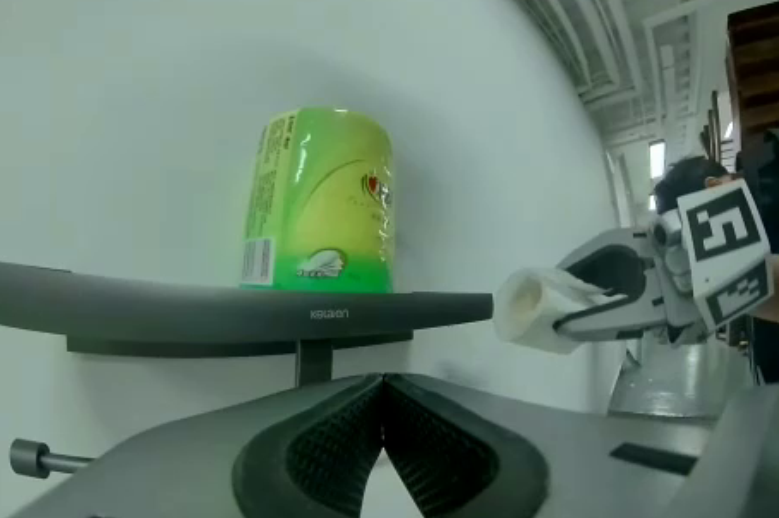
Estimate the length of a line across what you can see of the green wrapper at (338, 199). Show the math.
Physical span ~ 8.0 cm
Endpoints: (250, 196), (391, 202)
Span in pixels = sqrt((391 - 250)**2 + (202 - 196)**2) = 141 px
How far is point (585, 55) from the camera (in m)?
1.320
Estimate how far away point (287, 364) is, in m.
0.179
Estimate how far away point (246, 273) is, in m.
0.130
